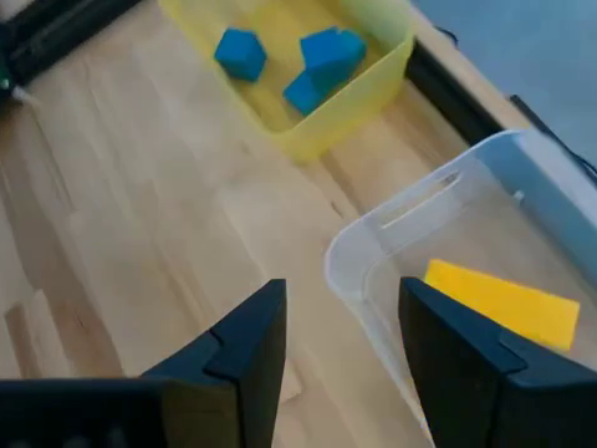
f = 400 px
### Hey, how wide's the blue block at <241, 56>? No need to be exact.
4 cm

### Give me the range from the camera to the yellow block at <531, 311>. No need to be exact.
24 cm

